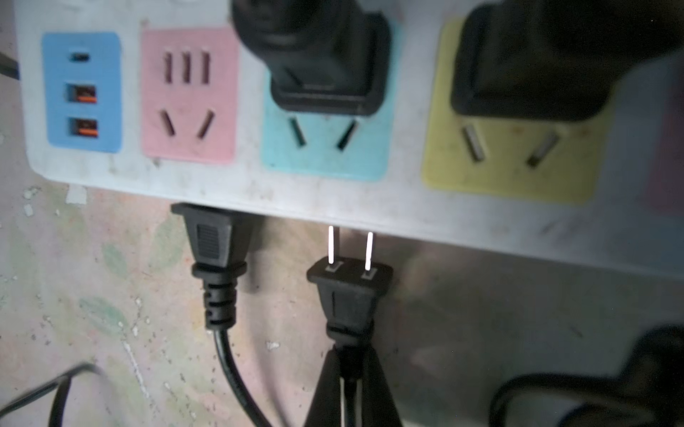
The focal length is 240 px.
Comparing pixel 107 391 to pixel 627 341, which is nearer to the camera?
pixel 627 341

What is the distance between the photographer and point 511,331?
82 mm

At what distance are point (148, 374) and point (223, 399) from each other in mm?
48

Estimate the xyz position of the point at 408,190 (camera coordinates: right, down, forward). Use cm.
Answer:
(1.7, -0.7, 6.1)

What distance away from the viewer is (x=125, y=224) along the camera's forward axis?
0.397ft

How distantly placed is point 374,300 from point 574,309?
64mm

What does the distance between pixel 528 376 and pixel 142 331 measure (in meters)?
0.175

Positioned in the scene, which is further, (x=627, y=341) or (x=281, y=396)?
(x=281, y=396)

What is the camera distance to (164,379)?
126mm

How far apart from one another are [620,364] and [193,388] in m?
0.174

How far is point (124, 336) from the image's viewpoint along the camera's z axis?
13.0 centimetres

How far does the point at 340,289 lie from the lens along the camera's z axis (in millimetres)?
78

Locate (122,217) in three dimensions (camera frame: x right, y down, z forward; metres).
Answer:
(-0.112, -0.001, 0.121)

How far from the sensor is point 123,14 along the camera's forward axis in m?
0.072

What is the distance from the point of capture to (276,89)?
0.197ft

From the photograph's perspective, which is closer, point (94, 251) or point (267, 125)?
point (267, 125)

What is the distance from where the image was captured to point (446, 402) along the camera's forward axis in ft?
0.297
